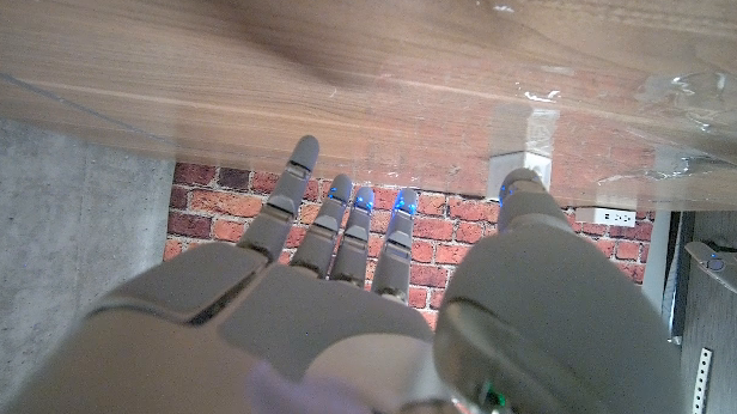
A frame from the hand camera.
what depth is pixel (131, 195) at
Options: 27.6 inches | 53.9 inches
27.6 inches
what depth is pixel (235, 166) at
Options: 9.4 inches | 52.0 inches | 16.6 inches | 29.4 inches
29.4 inches
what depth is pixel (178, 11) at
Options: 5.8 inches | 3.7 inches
5.8 inches
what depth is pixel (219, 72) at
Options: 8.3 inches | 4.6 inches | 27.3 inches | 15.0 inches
8.3 inches
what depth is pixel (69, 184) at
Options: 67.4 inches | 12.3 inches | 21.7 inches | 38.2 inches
21.7 inches
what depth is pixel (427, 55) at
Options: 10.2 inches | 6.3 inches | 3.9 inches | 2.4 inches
6.3 inches
